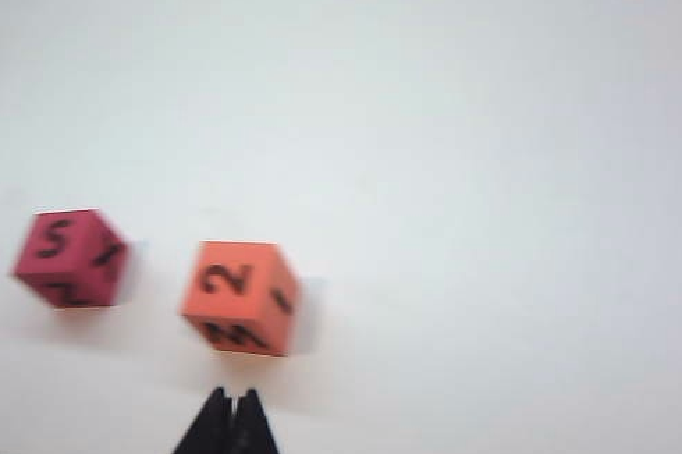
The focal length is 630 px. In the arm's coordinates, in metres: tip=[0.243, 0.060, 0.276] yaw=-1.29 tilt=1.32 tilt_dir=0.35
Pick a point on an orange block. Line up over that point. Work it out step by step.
Orange block: pixel (242, 295)
Spot straight below the gripper: below the image
Error right in the image ≈ -0.082 m
Error up in the image ≈ 0.157 m
Image right, in the arm's axes = (cos(yaw), sin(yaw)) = (cos(-1.29), sin(-1.29)) = (0.277, -0.961)
Image up, in the arm's axes = (-sin(yaw), cos(yaw)) = (0.961, 0.277)
Move = error right × image right + error up × image up = -0.082 × (0.277, -0.961) + 0.157 × (0.961, 0.277) = (0.128, 0.122) m
Target = tip + move = (0.243, 0.060) + (0.128, 0.122) = (0.371, 0.182) m
Length of the move = √(0.128² + 0.122²) = 0.177 m
Already lined up (within 0.02 m)? 0.177 ≥ 0.02, so no
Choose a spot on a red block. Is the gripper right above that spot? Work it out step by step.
Red block: pixel (73, 258)
Spot straight below the gripper: below the image
Error right in the image ≈ -0.204 m
Error up in the image ≈ 0.203 m
Image right, in the arm's axes = (cos(yaw), sin(yaw)) = (cos(-1.29), sin(-1.29)) = (0.277, -0.961)
Image up, in the arm's axes = (-sin(yaw), cos(yaw)) = (0.961, 0.277)
Move = error right × image right + error up × image up = -0.204 × (0.277, -0.961) + 0.203 × (0.961, 0.277) = (0.139, 0.252) m
Target = tip + move = (0.243, 0.060) + (0.139, 0.252) = (0.382, 0.312) m
Length of the move = √(0.139² + 0.252²) = 0.288 m
Lined up (within 0.02 m)? 0.288 ≥ 0.02, so no
